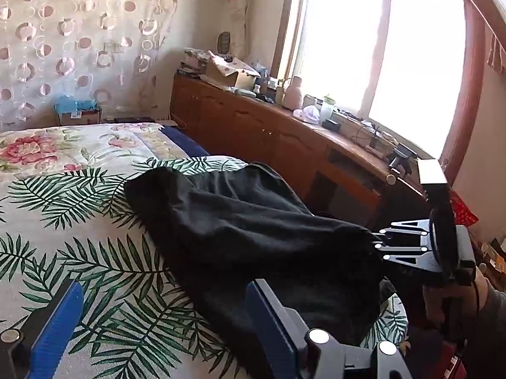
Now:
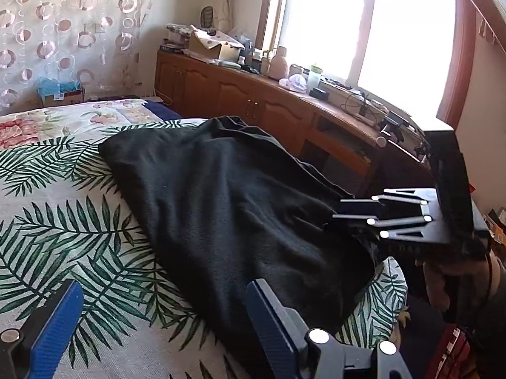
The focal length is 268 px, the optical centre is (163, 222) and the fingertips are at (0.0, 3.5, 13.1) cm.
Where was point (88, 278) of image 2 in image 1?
[136, 315]
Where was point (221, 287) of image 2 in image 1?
[247, 321]
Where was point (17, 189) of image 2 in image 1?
[56, 221]
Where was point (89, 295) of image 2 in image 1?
[138, 331]
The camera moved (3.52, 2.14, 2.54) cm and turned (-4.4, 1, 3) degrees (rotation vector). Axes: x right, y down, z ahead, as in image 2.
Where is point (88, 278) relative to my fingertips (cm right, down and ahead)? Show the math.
Same point in image 1: (136, 315)
Lens distortion: small
With the camera's turn undone = (136, 315) rotated by (4.4, -1, -3) degrees = (136, 294)
Disparity in x = 136 - 88 = 48 px
Pixels from centre = 136 - 163 = -27 px
Depth = (focal length · move right - pixels from centre · move ahead) / disparity = (268 · 3.52 - (-27) · 2.54) / 48 = (943.36 - (-68.58)) / 48 = 1011.94 / 48 = 21.1 cm
Right of the camera ≈ -6.2 cm
Down from the camera ≈ 4.5 cm
Offset = (right, down, depth) - fingertips = (-6.2, 4.5, 21.1) - (0.0, 3.5, 13.1) = (-6.2, 1.0, 8.0) cm
Is that point where the fingertips would close? no
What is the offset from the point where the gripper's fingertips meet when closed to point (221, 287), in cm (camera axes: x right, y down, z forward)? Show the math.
Same point in image 1: (247, 321)
Lens distortion: too large to triangulate
Estimated depth ≈ 19.0 cm
Right of the camera ≈ 4.2 cm
Down from the camera ≈ 4.8 cm
Offset = (right, down, depth) - fingertips = (4.2, 4.8, 19.0) - (0.0, 3.5, 13.1) = (4.2, 1.3, 5.9) cm
Is that point where the fingertips would close? no
